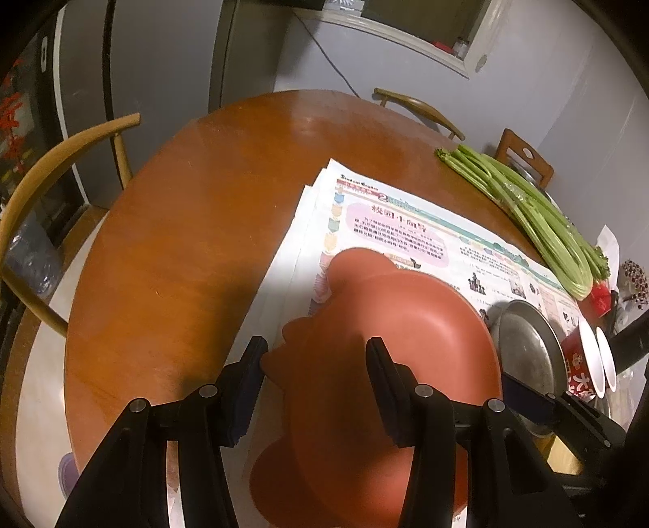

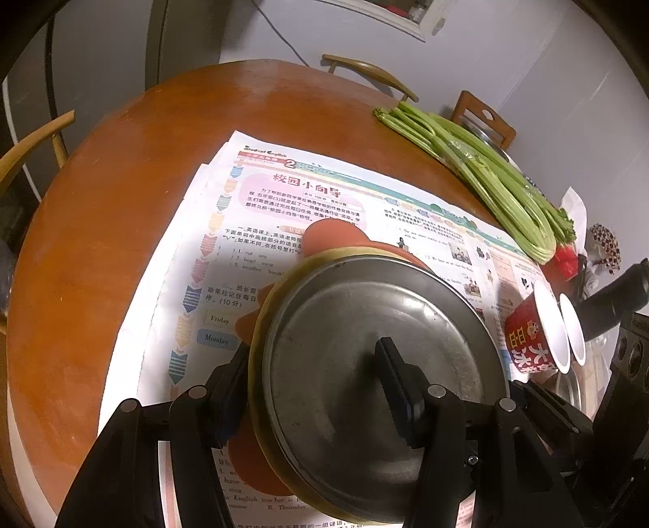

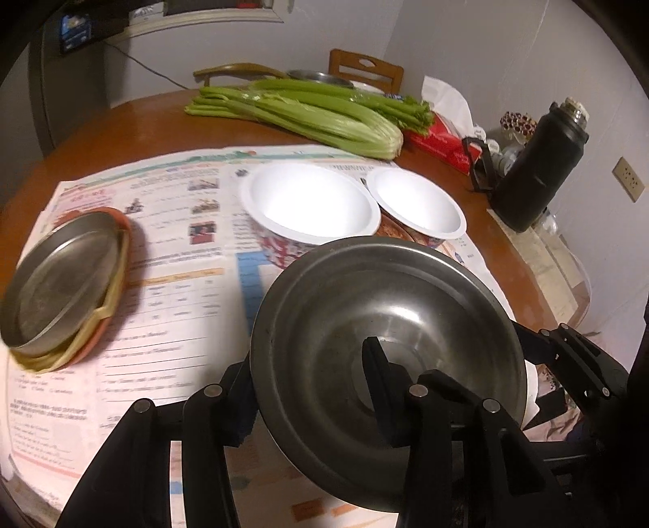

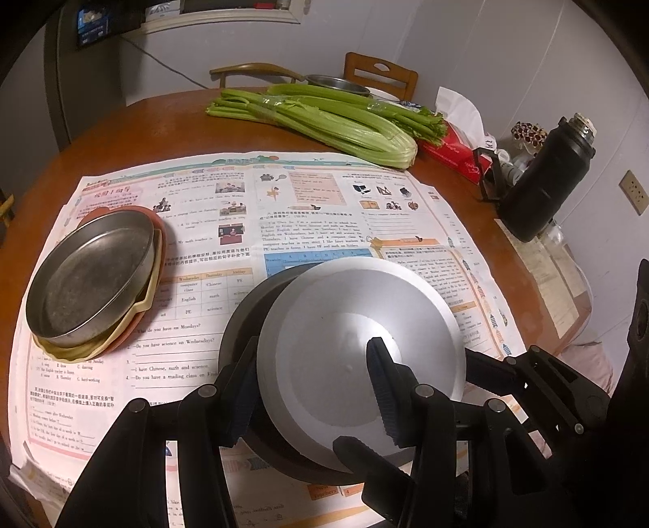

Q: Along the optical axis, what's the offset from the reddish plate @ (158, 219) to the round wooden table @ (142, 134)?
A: about 12.9 cm
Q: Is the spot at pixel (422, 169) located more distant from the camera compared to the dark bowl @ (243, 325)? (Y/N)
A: Y
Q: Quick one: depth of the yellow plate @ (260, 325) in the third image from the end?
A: about 10.0 cm
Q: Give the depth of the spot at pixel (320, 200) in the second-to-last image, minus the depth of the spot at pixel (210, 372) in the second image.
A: 10.4 cm
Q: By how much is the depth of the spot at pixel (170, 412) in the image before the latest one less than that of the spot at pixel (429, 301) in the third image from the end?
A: 7.9 cm
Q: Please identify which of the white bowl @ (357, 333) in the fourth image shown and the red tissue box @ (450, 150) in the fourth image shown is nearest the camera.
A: the white bowl
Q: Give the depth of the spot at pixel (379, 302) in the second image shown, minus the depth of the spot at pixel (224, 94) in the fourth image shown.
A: -23.2 cm
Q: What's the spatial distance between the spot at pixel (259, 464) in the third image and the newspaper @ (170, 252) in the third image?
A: about 17.4 cm
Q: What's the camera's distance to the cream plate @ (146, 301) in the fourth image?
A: about 13.5 cm
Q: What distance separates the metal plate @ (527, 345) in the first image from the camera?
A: about 18.5 cm
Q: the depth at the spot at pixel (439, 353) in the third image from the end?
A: about 13.4 cm
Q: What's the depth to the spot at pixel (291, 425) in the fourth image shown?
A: about 9.3 cm
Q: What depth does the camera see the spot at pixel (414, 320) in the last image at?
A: about 13.8 cm
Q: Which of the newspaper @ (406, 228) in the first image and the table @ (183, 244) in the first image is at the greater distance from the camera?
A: the newspaper
